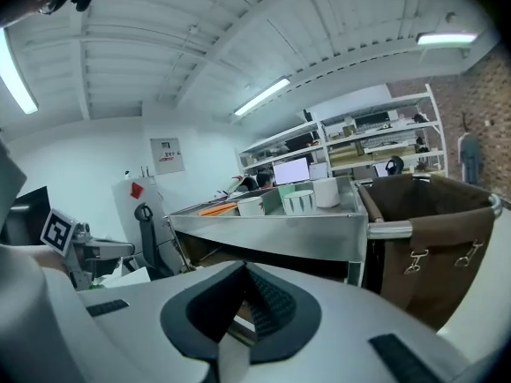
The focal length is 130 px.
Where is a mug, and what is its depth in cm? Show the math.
Location: (252, 206)
Edge pixels: (238, 209), (262, 205)
Size in the image = √((262 - 238)² + (209 - 205)²) = 24 px
Physical size ≈ 7.1 cm
Depth = focal length × physical size / size in the image = 130 × 7.1 / 24 = 38.5 cm
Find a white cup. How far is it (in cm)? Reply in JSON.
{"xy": [326, 191], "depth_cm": 39.9}
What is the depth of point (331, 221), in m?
0.170
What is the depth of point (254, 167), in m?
3.234
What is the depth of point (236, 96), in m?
2.328
